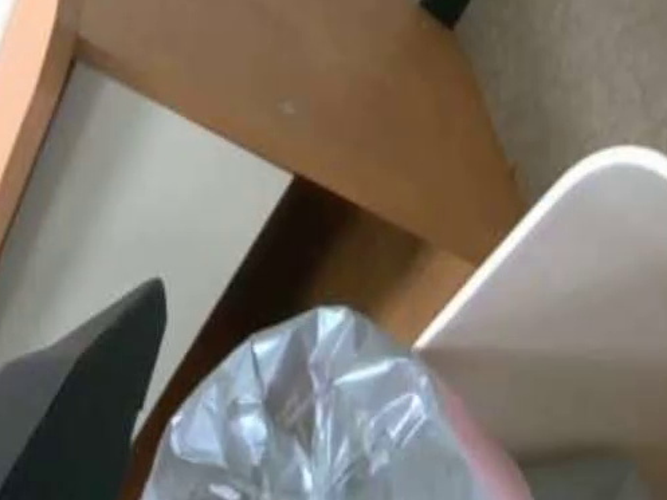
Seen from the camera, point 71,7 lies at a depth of 37.2 cm.
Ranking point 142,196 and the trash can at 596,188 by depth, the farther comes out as point 142,196.
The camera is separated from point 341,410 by 32.1 cm.
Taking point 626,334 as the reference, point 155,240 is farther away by 13.3 cm.
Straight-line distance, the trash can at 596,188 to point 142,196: 29.2 cm.
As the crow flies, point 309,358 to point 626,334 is 16.6 cm.
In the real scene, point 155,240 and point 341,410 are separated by 20.1 cm, point to point.
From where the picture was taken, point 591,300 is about 30.9 cm away.
